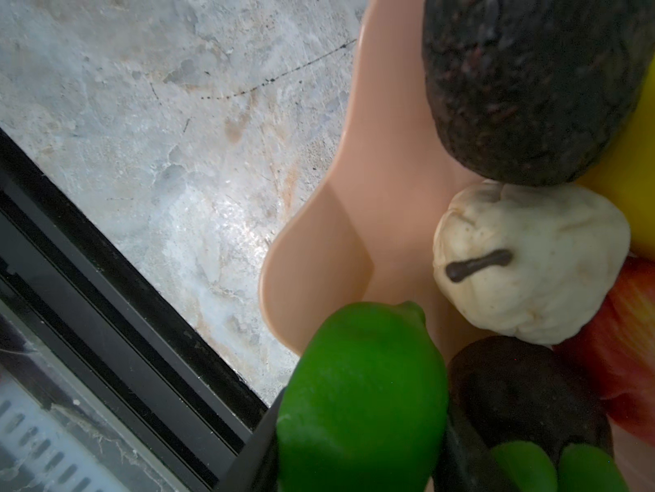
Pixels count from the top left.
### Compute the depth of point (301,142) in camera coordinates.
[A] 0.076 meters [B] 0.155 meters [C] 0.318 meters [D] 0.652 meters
[B]

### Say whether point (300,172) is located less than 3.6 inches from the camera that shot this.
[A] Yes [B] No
[B]

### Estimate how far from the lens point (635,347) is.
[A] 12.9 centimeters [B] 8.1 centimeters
[B]

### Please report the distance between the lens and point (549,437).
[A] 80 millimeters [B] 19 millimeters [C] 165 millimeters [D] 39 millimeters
[A]

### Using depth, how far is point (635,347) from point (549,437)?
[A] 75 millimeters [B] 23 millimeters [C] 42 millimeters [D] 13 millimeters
[C]

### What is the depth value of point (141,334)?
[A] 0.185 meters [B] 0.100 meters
[A]

